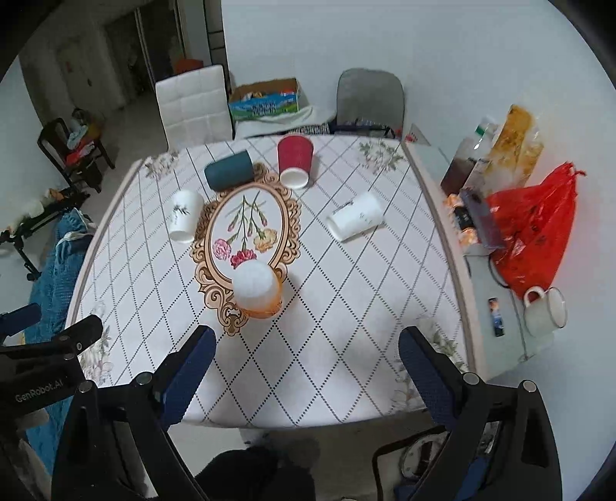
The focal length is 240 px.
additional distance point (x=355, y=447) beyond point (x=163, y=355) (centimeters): 44.6
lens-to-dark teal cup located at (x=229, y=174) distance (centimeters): 46.7
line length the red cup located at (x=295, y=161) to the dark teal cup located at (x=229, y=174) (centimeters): 14.3
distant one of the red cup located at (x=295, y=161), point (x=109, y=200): point (x=109, y=200)
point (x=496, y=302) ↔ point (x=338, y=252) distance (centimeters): 35.5
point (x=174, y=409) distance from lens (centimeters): 6.8
